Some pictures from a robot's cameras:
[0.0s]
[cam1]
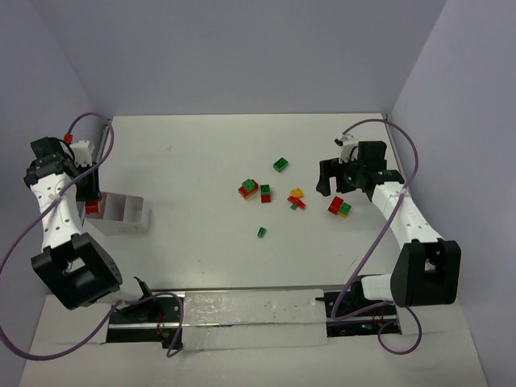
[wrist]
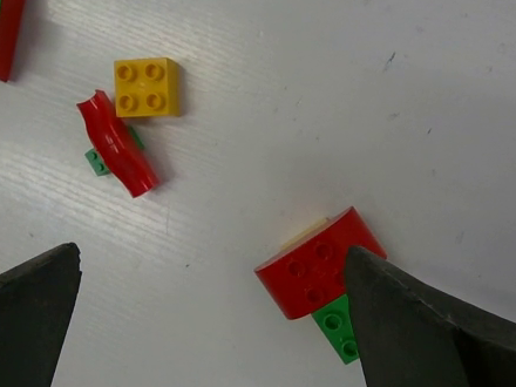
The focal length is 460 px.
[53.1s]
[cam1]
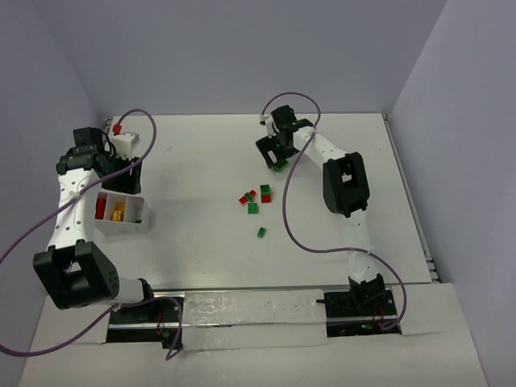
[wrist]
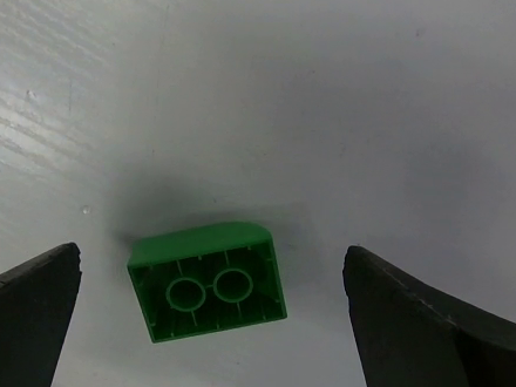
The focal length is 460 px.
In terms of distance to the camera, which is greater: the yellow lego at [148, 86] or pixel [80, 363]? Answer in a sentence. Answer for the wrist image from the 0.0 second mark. From the camera's viewpoint, the farther of the yellow lego at [148, 86] and pixel [80, 363] is pixel [80, 363].
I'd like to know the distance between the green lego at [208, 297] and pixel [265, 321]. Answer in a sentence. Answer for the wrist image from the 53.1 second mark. The vector from the green lego at [208, 297] to pixel [265, 321] has a length of 2.2 cm.
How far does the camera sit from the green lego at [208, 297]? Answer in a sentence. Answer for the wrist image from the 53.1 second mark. The camera is separated from the green lego at [208, 297] by 16.0 cm.
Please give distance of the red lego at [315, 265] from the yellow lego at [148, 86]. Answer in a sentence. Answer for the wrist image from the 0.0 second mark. A string stretched from the red lego at [315, 265] to the yellow lego at [148, 86] would measure 13.1 cm.
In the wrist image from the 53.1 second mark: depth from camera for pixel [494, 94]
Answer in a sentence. The camera sees pixel [494, 94] at a depth of 15.9 cm.
